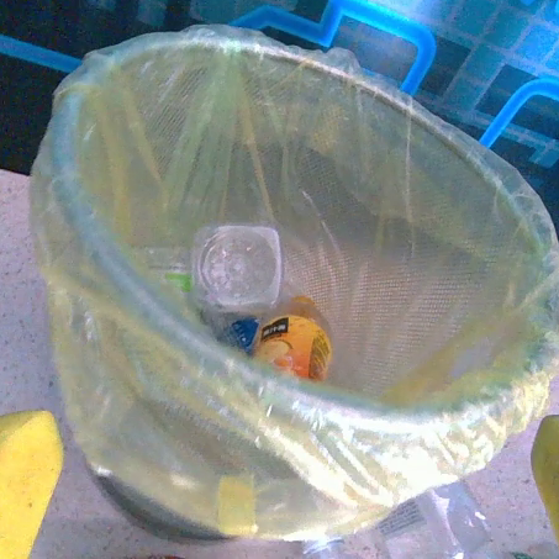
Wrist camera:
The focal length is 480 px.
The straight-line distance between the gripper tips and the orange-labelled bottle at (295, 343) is 9.7 inches.
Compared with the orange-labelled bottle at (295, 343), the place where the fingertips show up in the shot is lower.
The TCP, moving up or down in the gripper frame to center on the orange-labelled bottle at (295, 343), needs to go 5.2 inches down.
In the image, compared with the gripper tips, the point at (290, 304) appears higher.
